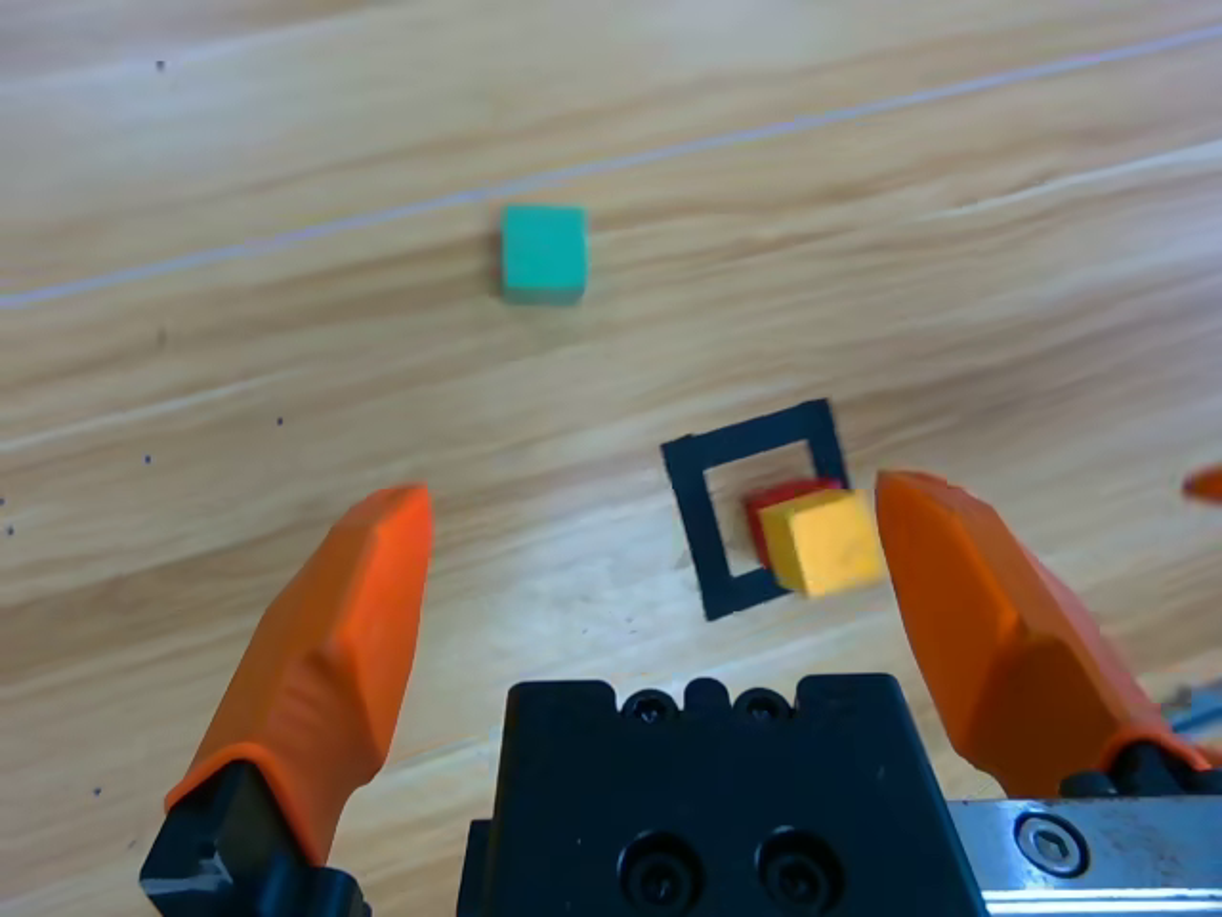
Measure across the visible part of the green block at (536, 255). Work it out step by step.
True size: about 4.1 cm
Endpoints: (501, 255), (587, 255)
Size in pixels = 587 - 501 = 86 px
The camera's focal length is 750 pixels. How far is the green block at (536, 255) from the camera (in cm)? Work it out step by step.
Depth = focal length * true size / size in pixels = 750 * 4.1 / 86 = 35.8 cm
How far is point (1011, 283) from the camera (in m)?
0.445
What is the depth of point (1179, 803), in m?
0.068
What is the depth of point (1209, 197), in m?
0.464
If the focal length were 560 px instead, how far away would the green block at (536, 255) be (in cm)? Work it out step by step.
Depth = focal length * true size / size in pixels = 560 * 4.1 / 86 = 26.7 cm
